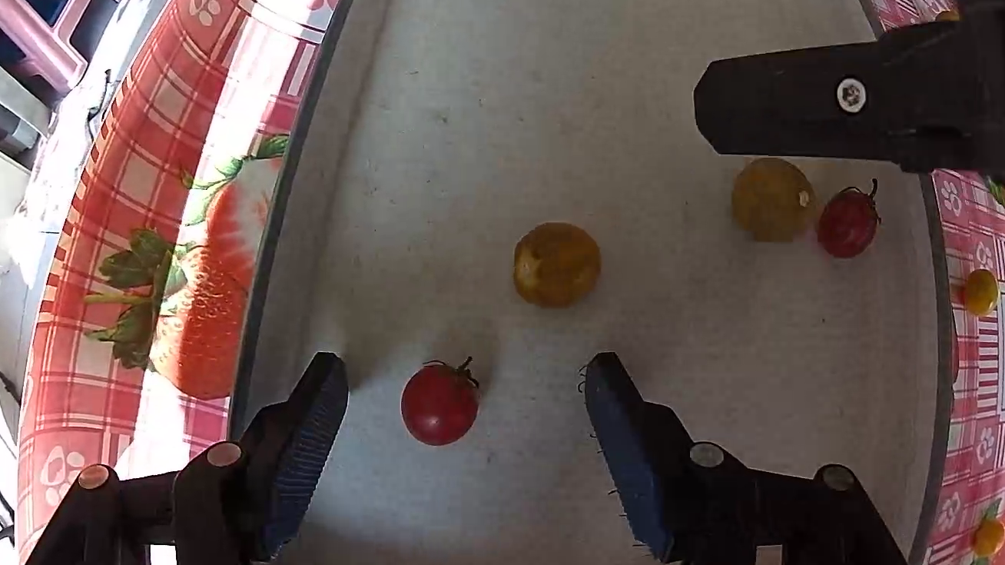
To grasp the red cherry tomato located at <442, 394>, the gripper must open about 0.8 inches.
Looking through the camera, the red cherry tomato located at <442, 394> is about 4.5 inches away.
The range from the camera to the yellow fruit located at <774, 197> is 4.9 inches.
